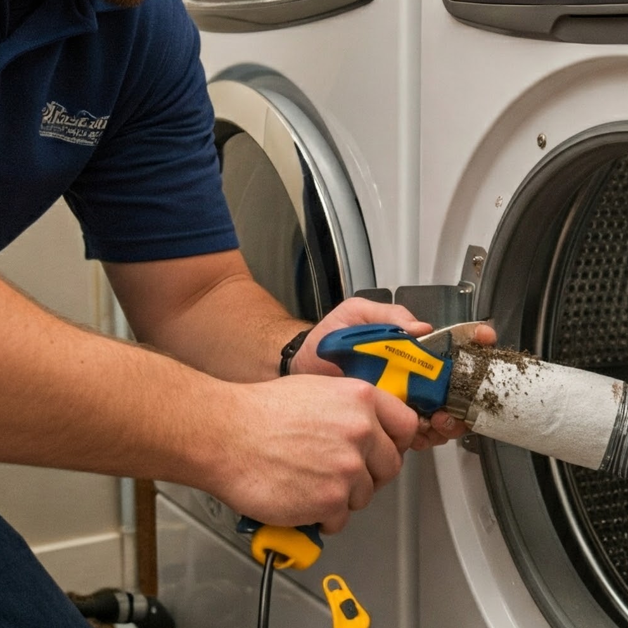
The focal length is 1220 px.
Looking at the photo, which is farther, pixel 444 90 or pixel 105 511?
pixel 105 511

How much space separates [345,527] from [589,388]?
36cm

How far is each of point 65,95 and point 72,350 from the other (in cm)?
35

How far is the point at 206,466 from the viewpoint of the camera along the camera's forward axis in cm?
83

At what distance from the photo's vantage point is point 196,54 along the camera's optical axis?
1.16 meters

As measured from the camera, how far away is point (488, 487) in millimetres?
943

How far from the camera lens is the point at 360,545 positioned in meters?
1.13

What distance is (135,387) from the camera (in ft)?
2.61

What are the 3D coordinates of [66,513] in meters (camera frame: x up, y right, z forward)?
(-0.29, -0.36, 1.83)

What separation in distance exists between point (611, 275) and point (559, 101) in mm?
194

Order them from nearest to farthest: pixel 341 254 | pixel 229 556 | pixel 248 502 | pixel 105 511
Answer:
1. pixel 248 502
2. pixel 341 254
3. pixel 229 556
4. pixel 105 511

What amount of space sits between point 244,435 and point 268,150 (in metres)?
0.41

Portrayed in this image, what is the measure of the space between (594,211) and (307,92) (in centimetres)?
33

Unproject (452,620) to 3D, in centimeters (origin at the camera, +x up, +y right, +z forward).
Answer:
(-25, 11, 101)

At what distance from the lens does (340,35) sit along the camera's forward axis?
3.53 ft

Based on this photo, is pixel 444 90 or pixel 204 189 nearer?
pixel 444 90

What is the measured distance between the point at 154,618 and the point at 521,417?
34.3 inches

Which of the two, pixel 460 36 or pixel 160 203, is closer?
pixel 460 36

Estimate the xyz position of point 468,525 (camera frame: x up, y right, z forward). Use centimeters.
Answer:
(-17, 12, 97)

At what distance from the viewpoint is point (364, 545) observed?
3.70 ft

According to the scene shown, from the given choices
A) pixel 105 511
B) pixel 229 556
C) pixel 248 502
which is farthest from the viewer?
pixel 105 511

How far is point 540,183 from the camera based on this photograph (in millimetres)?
859

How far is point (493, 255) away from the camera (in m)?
0.91
